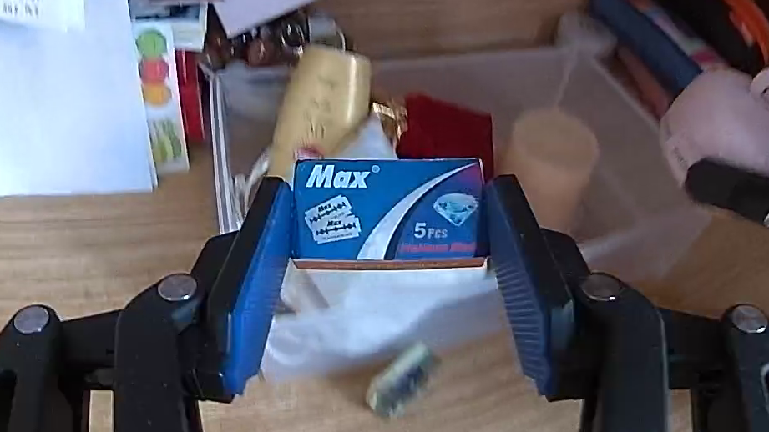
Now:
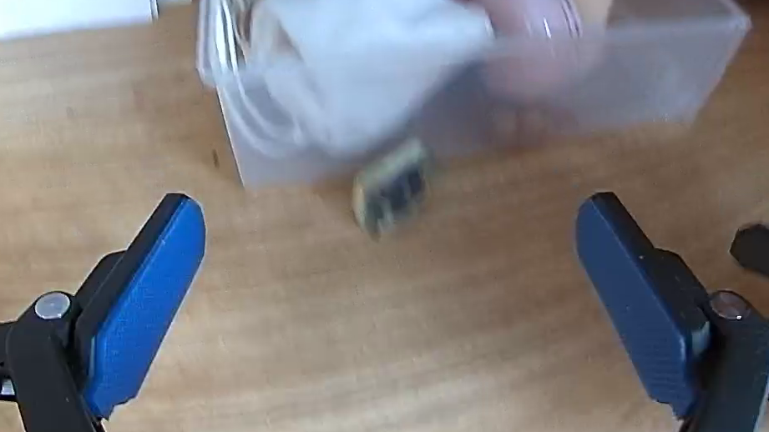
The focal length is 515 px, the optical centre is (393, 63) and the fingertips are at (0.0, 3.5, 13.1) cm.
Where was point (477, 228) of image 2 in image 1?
[473, 405]
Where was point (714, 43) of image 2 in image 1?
[690, 220]
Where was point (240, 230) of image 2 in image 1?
[267, 419]
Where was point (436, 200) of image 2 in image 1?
[438, 385]
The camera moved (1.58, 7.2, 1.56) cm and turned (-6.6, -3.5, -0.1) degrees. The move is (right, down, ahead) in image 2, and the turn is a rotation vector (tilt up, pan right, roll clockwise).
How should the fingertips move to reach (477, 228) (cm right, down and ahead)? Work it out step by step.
Same point in image 1: (473, 405)
Lens distortion: too large to triangulate
Depth by eye ≈ 20.8 cm
Right of the camera ≈ 3.6 cm
Down from the camera ≈ 7.0 cm
Offset = (right, down, depth) - fingertips = (3.6, 7.0, 20.8) - (0.0, 3.5, 13.1) = (3.6, 3.5, 7.7) cm
Between the fingers? no
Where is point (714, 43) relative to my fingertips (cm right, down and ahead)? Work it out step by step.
Same point in image 1: (690, 220)
Lens distortion: too large to triangulate
Depth by eye ≈ 22.2 cm
Right of the camera ≈ 16.1 cm
Down from the camera ≈ -1.0 cm
Offset = (right, down, depth) - fingertips = (16.1, -1.0, 22.2) - (0.0, 3.5, 13.1) = (16.1, -4.5, 9.1) cm
Between the fingers? no
